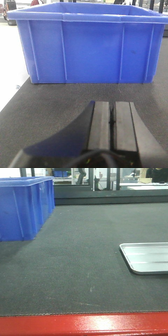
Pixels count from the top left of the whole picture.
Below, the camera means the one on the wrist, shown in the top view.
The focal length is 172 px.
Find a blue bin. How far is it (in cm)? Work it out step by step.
Pixel: (91, 49)
Opposite edges: (21, 42), (161, 42)
Apparent size = 161 - 21 = 140 px
Physical size ≈ 31.5 cm
Distance from the camera = focal length * physical size / apparent size = 172 * 31.5 / 140 = 38.7 cm
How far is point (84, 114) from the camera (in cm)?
10.5
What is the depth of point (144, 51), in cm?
41.3
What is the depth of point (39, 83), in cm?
42.7
